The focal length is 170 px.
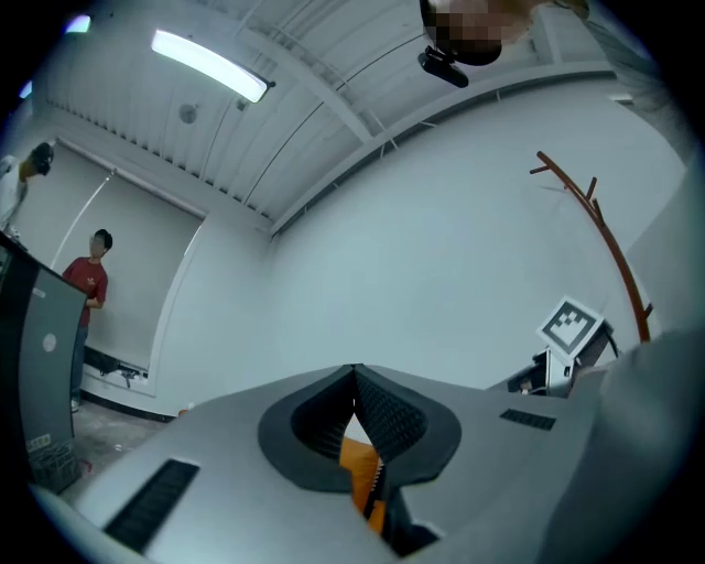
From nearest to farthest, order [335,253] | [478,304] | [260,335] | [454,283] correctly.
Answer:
[478,304]
[454,283]
[335,253]
[260,335]

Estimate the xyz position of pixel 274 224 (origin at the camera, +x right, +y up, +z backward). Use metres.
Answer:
(-1.100, 0.860, -2.181)

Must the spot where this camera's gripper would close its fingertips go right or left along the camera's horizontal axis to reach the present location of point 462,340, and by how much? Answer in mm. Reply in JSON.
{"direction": "right", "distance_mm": 389}

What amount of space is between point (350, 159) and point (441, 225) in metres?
1.181

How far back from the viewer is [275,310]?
1.554 meters

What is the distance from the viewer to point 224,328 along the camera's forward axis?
168.6 centimetres

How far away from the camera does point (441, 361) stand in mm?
530

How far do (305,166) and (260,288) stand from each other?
164.6cm

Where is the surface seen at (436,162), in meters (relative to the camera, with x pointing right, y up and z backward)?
(0.561, 0.797, -0.870)

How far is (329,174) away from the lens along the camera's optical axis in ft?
4.950

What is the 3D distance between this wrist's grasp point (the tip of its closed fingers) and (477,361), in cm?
58.0

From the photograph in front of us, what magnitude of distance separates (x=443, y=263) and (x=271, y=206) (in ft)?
7.745

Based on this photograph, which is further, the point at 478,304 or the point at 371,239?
the point at 371,239

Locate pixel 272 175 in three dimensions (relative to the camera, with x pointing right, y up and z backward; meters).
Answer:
(-0.947, 1.305, -1.675)

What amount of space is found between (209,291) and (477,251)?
2.463m

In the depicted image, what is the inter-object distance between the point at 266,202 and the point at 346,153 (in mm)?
1305

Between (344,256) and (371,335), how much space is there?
588 mm

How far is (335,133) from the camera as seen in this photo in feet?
4.180

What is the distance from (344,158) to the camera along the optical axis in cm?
151.1

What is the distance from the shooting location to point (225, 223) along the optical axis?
1852 millimetres

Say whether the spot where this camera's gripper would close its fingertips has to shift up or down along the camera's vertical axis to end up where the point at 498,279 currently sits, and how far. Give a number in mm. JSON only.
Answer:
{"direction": "up", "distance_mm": 70}

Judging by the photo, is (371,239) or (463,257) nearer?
(463,257)

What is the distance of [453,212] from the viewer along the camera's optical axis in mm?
702

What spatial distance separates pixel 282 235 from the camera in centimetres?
229.7

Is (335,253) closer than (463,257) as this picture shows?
No

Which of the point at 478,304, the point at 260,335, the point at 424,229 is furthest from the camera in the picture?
the point at 260,335

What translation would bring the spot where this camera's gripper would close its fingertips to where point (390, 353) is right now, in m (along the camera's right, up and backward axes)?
(0.163, -0.250, -0.569)
